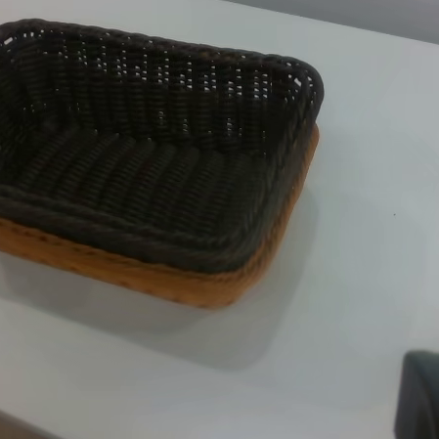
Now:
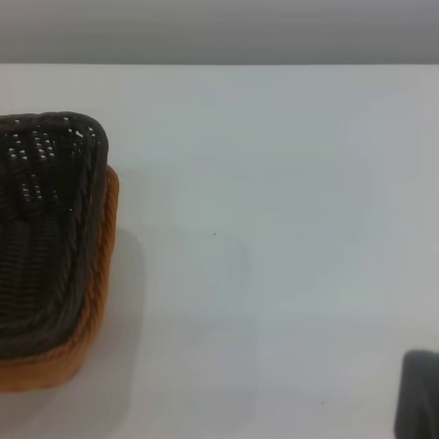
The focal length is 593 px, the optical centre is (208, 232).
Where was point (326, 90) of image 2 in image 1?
out of view
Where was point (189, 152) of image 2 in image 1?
[394, 125]
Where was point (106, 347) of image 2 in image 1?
[264, 289]
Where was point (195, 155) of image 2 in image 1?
[399, 131]
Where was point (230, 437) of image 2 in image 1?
[361, 411]
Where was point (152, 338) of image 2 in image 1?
[309, 294]
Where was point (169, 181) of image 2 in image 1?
[366, 150]
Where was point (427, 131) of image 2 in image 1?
out of view
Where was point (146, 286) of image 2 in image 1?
[315, 245]
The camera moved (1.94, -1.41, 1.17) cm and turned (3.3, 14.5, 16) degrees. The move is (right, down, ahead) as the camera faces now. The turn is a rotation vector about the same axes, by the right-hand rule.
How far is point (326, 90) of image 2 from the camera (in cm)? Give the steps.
Match in image 1: out of view, so can't triangulate
Estimated depth: about 67.8 cm
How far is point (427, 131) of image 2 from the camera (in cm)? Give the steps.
Match in image 1: out of view, so can't triangulate
Estimated depth: about 62.9 cm
